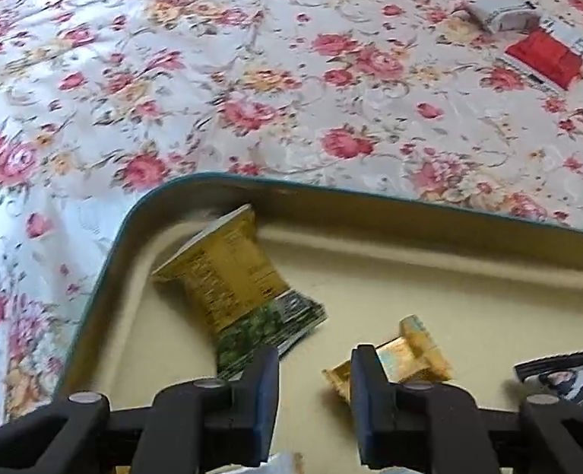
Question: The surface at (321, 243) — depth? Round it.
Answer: 26 cm

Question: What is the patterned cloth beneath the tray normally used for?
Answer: Covering a table

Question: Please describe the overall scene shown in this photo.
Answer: A tray with rounded corners rests on a floral cloth and holds several small wrapped items, some of them shiny and gold. Further wrapped items, including a red one, lie on the cloth beyond the tray. The dark fingers of a gripper are visible along the bottom edge of the photo.

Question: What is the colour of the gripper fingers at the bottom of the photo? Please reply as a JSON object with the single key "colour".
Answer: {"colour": "black"}

